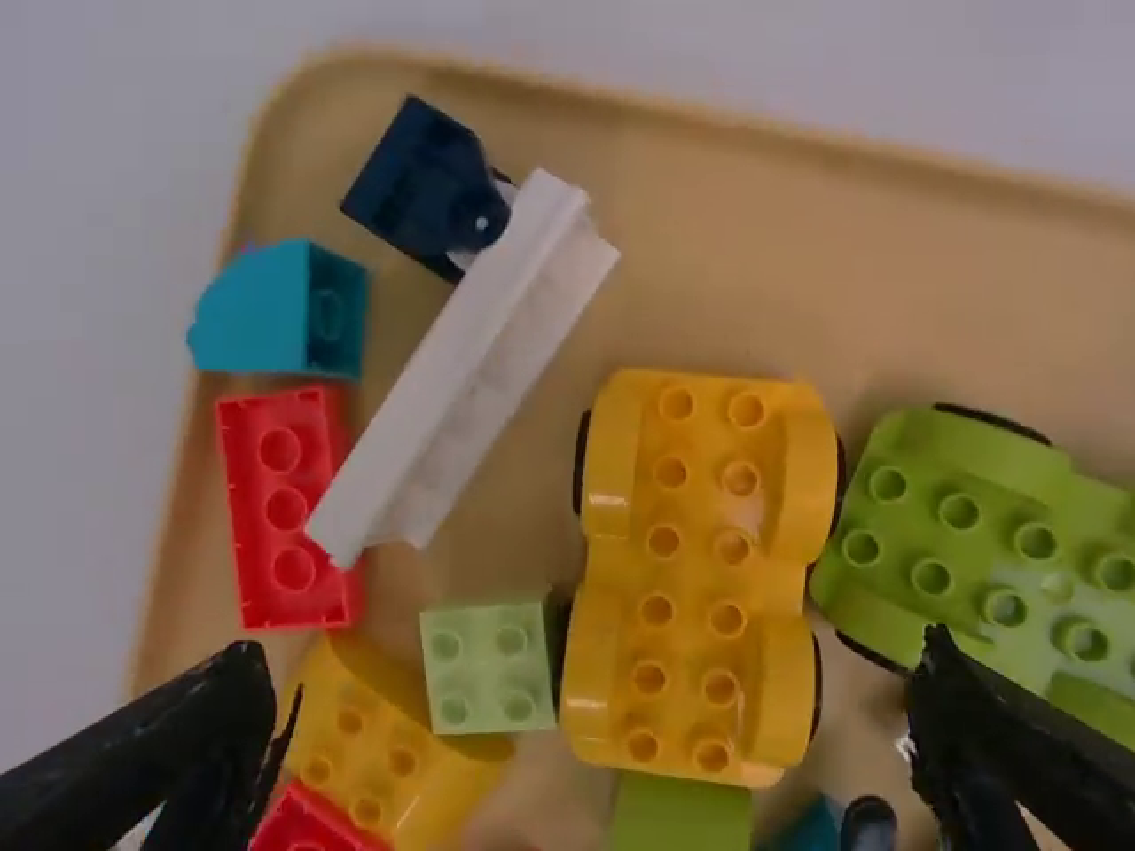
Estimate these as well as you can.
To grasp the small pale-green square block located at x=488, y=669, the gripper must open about three centimetres.
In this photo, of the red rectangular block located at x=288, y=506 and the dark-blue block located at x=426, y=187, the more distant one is the red rectangular block.
